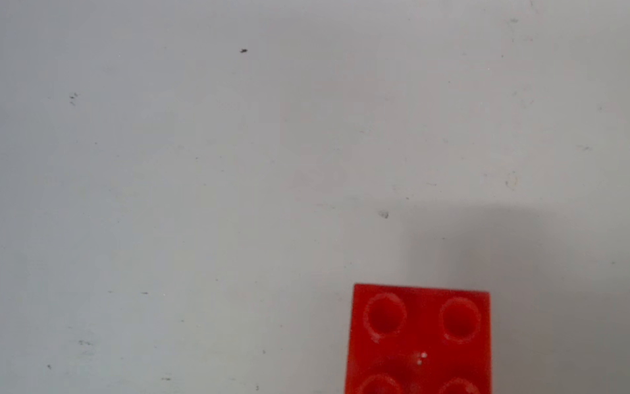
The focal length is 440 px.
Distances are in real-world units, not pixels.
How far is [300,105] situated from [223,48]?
50 mm

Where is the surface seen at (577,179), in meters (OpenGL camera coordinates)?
(0.111, 0.008, -0.173)

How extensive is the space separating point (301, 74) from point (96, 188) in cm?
9.8

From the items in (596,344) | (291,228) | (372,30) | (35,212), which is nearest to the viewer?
(596,344)

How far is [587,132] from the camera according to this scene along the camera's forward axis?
18.3 cm

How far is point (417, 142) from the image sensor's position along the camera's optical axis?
194 millimetres

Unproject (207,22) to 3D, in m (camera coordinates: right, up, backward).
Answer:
(-0.049, 0.078, -0.245)

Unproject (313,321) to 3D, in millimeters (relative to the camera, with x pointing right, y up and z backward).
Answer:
(0, -43, -164)

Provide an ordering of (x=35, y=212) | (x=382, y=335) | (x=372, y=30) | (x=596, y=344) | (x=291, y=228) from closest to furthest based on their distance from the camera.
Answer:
(x=382, y=335) → (x=596, y=344) → (x=291, y=228) → (x=35, y=212) → (x=372, y=30)

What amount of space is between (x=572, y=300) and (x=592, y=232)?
3.0 centimetres

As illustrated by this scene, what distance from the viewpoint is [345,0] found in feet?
0.788

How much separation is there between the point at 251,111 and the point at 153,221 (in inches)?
2.41

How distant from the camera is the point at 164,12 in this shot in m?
0.252

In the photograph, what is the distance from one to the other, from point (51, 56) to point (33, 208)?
0.077m

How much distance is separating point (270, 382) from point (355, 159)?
0.092 m

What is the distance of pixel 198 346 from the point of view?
0.168 metres

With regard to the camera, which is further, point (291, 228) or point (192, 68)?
point (192, 68)

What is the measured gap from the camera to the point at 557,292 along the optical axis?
152 mm

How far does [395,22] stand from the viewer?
22.9 centimetres

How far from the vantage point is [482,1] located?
22.7 centimetres

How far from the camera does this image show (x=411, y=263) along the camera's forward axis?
0.552 ft

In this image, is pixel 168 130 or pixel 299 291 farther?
pixel 168 130

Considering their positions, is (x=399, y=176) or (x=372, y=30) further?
(x=372, y=30)
